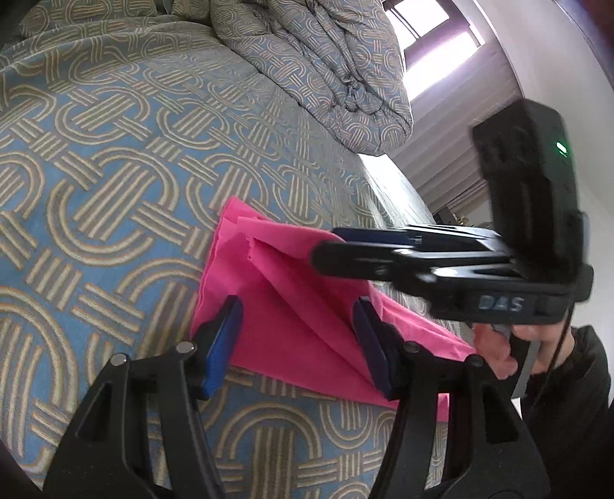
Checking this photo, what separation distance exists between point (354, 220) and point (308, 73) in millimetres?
382

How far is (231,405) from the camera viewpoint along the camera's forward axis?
0.291 feet

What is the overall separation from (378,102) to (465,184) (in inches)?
92.86

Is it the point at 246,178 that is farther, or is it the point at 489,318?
the point at 246,178

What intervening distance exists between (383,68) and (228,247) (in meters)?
0.536

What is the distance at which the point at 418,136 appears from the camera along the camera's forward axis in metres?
1.808

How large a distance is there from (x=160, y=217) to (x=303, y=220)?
5.26 inches

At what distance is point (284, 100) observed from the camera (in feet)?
1.369

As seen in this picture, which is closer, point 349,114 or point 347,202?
point 347,202

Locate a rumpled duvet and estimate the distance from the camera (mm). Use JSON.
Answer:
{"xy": [325, 65], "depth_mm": 455}

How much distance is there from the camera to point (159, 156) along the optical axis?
136 millimetres

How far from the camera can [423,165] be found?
201.3 cm

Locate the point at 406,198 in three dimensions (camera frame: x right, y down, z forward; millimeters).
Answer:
(415, -158, 820)

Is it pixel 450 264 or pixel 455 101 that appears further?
pixel 455 101

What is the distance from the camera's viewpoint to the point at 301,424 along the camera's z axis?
0.342 ft

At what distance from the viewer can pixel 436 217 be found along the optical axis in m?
2.453

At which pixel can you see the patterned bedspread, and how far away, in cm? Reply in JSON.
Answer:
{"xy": [115, 161], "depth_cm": 10.8}

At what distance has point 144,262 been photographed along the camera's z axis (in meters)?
0.097

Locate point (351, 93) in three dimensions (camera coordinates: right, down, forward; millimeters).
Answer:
(134, -356, 485)
